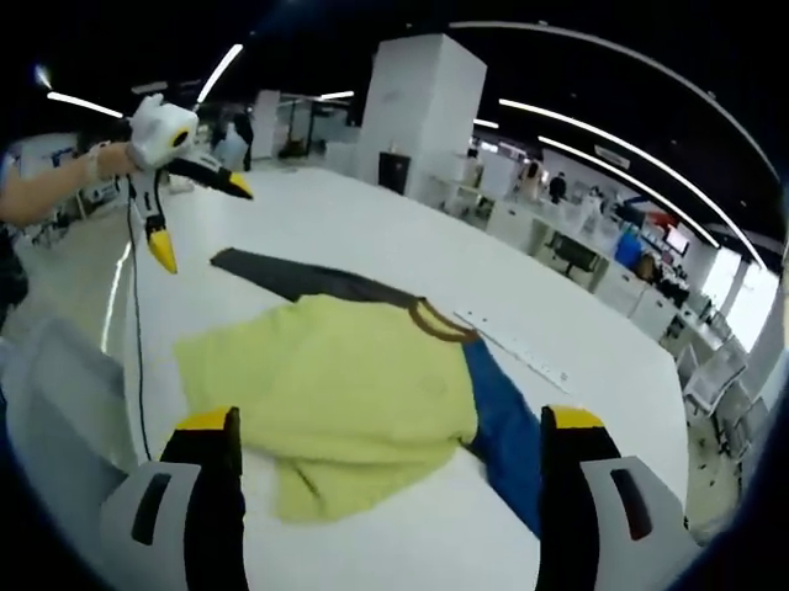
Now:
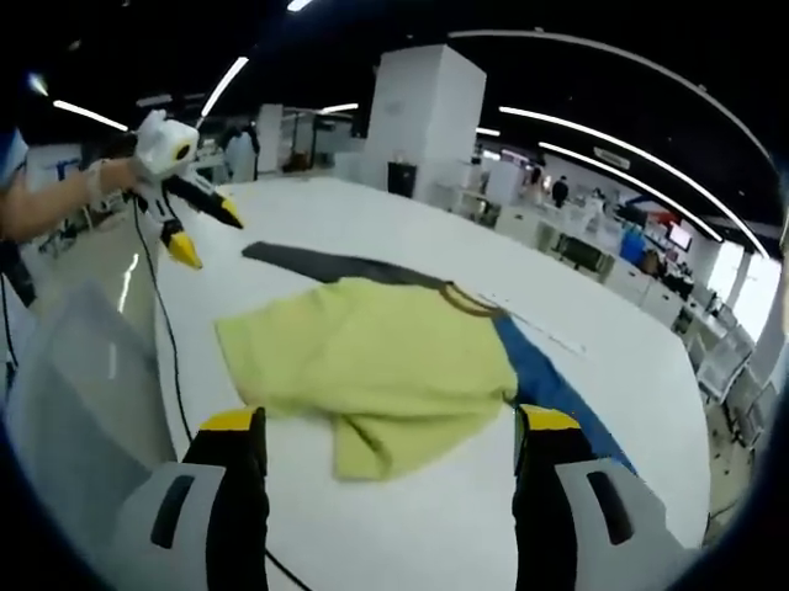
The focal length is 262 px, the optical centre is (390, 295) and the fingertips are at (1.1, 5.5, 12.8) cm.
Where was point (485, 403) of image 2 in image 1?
[438, 447]
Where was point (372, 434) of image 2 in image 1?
[315, 477]
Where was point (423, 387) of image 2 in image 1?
[374, 426]
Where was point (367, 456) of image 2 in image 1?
[310, 499]
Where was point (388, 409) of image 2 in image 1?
[333, 453]
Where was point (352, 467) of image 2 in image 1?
[294, 511]
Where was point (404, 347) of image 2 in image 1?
[360, 380]
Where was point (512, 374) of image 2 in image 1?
[473, 415]
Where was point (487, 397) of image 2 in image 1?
[442, 440]
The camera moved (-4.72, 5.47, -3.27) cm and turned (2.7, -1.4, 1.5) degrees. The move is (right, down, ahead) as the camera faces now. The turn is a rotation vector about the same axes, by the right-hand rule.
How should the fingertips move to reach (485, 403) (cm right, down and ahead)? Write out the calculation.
Match in image 1: (438, 447)
Lens distortion: too large to triangulate
Depth by eye: about 28.1 cm
Right of the camera: about 11.4 cm
Down from the camera: about 12.9 cm
Offset = (right, down, depth) - fingertips = (11.4, 12.9, 28.1) - (1.1, 5.5, 12.8) = (10.3, 7.4, 15.3) cm
Between the fingers? no
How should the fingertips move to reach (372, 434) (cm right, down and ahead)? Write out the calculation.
Match in image 1: (315, 477)
Lens distortion: too large to triangulate
Depth by eye: about 23.1 cm
Right of the camera: about -1.7 cm
Down from the camera: about 13.6 cm
Offset = (right, down, depth) - fingertips = (-1.7, 13.6, 23.1) - (1.1, 5.5, 12.8) = (-2.8, 8.1, 10.3) cm
Between the fingers? no
